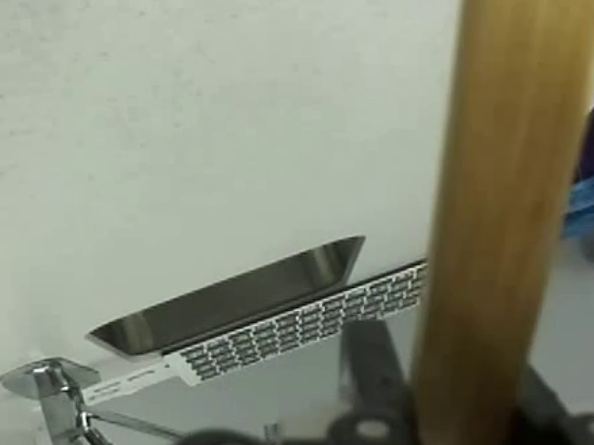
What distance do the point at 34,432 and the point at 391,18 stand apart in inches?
41.36

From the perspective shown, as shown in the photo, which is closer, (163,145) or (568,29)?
(568,29)

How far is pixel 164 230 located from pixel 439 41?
0.735 feet

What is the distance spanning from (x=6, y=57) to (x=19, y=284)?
1.004 ft

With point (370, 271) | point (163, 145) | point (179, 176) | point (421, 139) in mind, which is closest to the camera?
point (163, 145)

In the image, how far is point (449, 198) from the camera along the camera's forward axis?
0.373 feet

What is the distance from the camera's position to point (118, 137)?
0.412 m

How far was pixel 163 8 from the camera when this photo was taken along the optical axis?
316mm

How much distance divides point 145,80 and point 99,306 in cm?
40.7

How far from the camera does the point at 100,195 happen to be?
1.576 feet

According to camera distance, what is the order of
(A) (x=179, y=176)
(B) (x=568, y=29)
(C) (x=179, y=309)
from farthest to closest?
(C) (x=179, y=309) → (A) (x=179, y=176) → (B) (x=568, y=29)

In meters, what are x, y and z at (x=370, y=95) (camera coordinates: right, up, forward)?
(0.035, 0.062, 0.488)

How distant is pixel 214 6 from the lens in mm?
329

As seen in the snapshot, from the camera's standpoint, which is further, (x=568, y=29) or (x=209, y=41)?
(x=209, y=41)

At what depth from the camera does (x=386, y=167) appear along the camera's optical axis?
0.649 metres

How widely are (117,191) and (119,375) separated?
0.692 m

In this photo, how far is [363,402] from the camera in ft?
0.455

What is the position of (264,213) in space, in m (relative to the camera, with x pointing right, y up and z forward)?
(-0.022, 0.006, 0.649)

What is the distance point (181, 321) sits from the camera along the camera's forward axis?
1.013 m

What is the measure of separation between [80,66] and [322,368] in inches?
67.00

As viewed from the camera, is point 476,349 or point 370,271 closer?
point 476,349

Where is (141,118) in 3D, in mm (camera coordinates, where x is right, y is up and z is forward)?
(-63, 42, 401)

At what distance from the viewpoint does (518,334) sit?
0.126 meters
